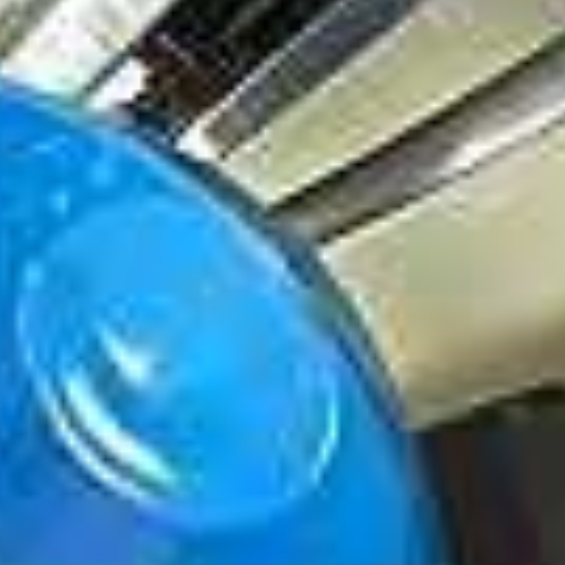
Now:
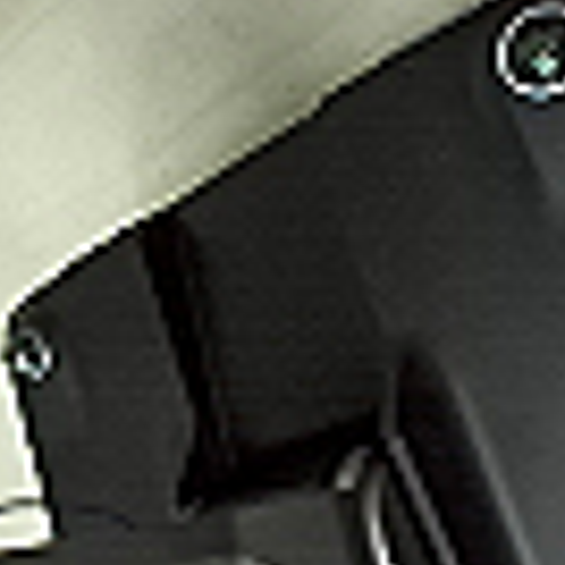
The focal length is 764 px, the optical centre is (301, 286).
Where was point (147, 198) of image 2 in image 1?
hidden
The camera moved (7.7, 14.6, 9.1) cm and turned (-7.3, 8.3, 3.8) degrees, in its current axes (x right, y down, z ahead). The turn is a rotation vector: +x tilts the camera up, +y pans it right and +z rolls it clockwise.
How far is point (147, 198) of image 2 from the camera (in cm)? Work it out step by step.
Match in image 1: hidden, so can't triangulate
Depth ≈ 99.0 cm
